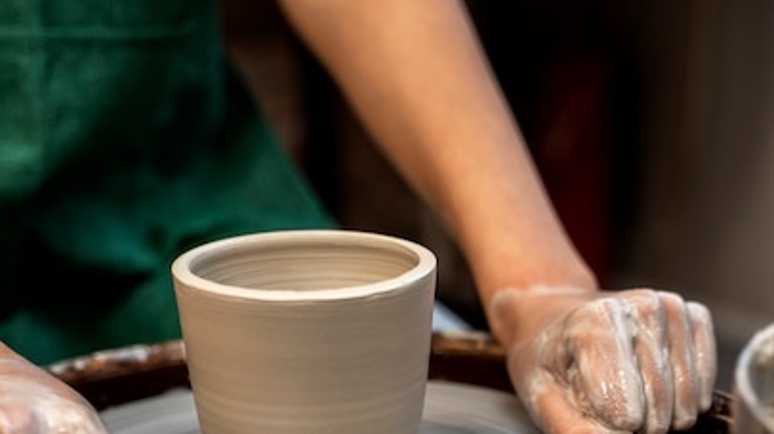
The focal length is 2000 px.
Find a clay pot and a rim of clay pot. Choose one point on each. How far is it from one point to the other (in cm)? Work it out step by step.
Clay pot: at (307, 360), depth ≈ 83.9 cm
Rim of clay pot: at (305, 244), depth ≈ 93.7 cm
Gap in the image plane ≈ 5.6 cm
Depth gap = 93.7 - 83.9 = 9.8 cm
Total distance = √(gap in the image plane² + depth gap²) = √(5.6² + 9.8²) = 11.3 cm
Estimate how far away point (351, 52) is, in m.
1.225
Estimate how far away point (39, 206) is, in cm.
120.2
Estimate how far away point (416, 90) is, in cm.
116.4
